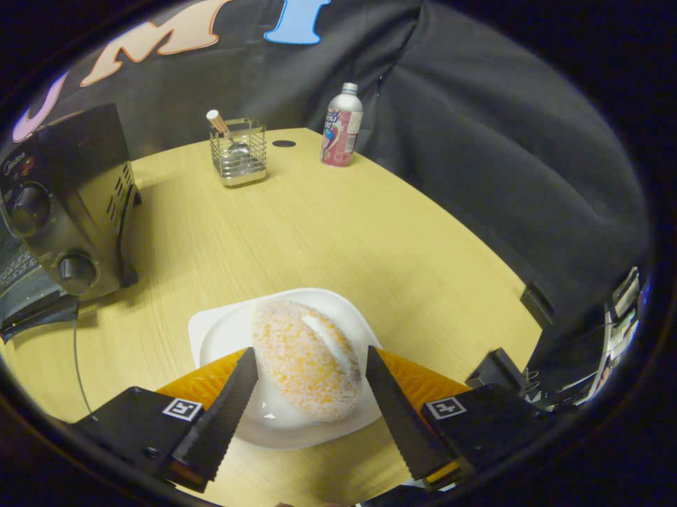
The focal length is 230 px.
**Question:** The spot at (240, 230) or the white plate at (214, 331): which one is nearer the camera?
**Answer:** white plate at (214, 331)

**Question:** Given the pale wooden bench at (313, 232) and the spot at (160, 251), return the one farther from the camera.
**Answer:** pale wooden bench at (313, 232)

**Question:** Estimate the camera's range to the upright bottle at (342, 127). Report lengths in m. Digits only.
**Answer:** 0.358

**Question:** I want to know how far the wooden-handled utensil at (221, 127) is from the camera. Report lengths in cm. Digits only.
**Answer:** 21.6

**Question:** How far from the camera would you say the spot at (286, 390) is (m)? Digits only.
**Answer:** 0.105

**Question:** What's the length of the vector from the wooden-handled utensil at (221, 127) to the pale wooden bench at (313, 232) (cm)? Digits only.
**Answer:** 19.7

